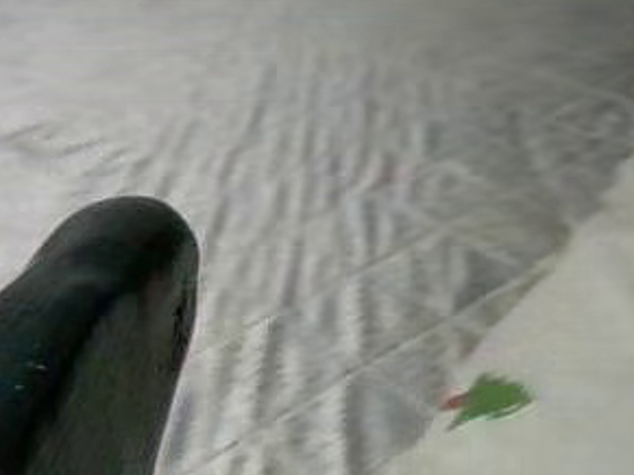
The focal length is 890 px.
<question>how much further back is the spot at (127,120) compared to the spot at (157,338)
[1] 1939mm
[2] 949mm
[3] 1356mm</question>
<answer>2</answer>
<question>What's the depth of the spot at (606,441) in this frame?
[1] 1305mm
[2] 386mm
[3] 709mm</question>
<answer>2</answer>
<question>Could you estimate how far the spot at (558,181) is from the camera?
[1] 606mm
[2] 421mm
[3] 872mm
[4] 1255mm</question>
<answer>3</answer>
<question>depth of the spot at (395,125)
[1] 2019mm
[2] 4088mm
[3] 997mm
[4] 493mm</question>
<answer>3</answer>
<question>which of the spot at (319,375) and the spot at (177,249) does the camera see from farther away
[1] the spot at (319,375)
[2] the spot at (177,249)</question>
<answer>1</answer>
